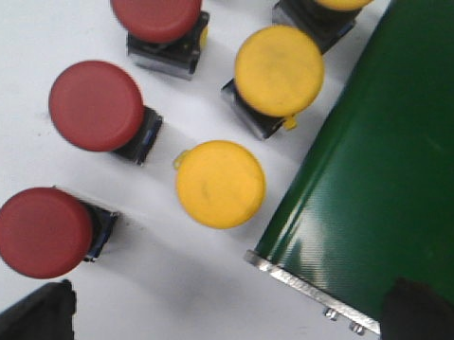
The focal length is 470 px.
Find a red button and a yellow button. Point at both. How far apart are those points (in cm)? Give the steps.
Red button: at (95, 103), depth ≈ 19.2 cm
Yellow button: at (279, 61), depth ≈ 19.5 cm
Difference in the image plane ≈ 7.8 cm
Depth difference = 19.5 - 19.2 = 0.3 cm
Straight-line distance = √(difference in the image plane² + depth difference²) = √(7.8² + 0.3²) = 7.8 cm
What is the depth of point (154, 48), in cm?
22.4
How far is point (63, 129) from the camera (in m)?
0.19
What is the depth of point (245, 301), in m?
0.27
